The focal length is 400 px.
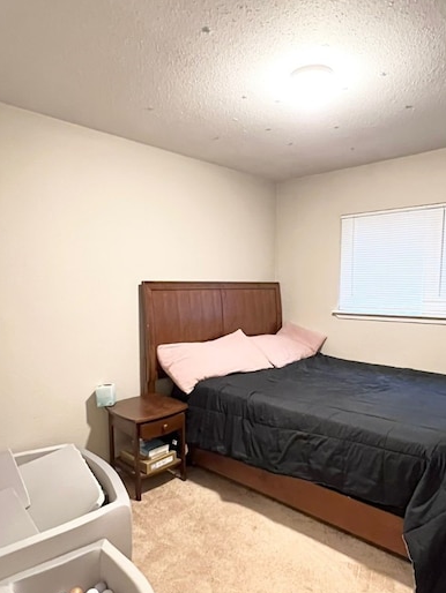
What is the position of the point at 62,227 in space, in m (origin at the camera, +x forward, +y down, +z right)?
(2.61, -0.42, -1.01)

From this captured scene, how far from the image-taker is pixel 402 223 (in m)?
3.26

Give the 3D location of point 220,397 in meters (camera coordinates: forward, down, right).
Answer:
(2.59, 0.69, -0.01)

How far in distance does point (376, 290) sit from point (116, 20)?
2.69 meters

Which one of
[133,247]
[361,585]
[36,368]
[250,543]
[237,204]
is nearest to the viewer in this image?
[361,585]

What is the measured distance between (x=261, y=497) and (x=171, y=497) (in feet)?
1.91

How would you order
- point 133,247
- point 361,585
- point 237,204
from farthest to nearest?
point 237,204 > point 133,247 > point 361,585

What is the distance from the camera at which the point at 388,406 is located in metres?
2.18

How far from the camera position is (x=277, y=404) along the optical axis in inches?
90.5

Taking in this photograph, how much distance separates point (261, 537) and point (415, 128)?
2.70 metres

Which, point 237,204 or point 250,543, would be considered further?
point 237,204

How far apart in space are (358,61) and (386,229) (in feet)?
5.76

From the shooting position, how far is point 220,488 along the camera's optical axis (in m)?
2.58

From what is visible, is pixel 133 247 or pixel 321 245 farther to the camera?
pixel 321 245

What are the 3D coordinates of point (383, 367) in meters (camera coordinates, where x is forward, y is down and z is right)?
(3.24, 0.61, 1.35)

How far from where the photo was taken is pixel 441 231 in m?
3.04

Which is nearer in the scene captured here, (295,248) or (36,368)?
(36,368)

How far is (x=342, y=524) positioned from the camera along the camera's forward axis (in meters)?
1.98

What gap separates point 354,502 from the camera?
1.92 m

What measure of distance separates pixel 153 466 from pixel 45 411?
0.77 m

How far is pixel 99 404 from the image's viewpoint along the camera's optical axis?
2.65 meters

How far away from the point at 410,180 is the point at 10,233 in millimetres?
2914

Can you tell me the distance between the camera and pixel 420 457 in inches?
66.0
